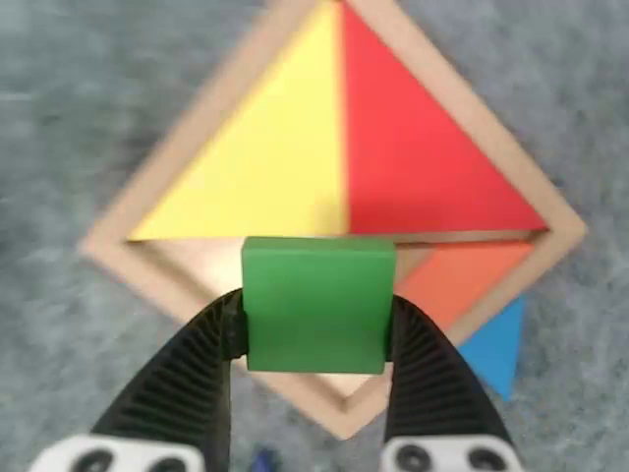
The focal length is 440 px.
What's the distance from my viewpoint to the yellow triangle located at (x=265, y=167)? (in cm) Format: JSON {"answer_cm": 14.6}
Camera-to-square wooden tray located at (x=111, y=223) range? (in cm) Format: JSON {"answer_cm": 14.6}
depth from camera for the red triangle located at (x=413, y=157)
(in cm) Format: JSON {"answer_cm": 14.7}
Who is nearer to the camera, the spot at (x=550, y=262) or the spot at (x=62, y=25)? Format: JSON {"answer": "spot at (x=62, y=25)"}
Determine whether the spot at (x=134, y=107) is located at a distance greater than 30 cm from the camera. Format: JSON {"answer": false}
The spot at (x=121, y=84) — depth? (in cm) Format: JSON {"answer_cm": 14.0}
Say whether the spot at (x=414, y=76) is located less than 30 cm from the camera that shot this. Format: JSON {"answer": true}
